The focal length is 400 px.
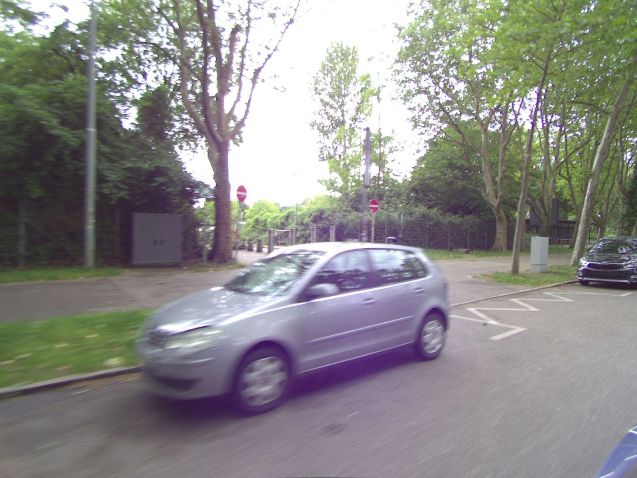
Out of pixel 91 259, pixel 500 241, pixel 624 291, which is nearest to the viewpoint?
pixel 624 291

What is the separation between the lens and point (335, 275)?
17.2 feet

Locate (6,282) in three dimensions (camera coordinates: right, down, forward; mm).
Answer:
(-7197, 960, 9259)

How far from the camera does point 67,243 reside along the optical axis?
12.7 metres

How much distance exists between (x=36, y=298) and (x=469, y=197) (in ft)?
96.3

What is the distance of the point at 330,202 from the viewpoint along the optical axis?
29.6m

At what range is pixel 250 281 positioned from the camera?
4329mm

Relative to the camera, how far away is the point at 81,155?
12100 mm

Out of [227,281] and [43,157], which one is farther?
[43,157]

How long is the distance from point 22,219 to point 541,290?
15.1m

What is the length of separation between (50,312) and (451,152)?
24571 millimetres

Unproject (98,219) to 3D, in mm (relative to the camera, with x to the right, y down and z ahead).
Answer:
(-7541, -647, 13689)

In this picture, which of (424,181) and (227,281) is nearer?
(227,281)

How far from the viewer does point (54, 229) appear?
12198 millimetres

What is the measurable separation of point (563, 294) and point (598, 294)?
1006mm

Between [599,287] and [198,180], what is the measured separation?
1281 cm

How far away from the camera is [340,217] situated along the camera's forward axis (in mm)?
26312

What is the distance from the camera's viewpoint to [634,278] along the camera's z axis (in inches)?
460

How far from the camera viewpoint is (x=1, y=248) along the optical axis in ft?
37.6

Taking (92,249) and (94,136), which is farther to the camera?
(94,136)

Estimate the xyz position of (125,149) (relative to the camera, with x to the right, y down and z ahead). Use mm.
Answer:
(-7142, -3203, 14731)

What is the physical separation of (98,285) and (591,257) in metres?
14.3

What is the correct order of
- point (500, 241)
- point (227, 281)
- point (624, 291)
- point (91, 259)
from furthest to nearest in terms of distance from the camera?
1. point (500, 241)
2. point (91, 259)
3. point (624, 291)
4. point (227, 281)
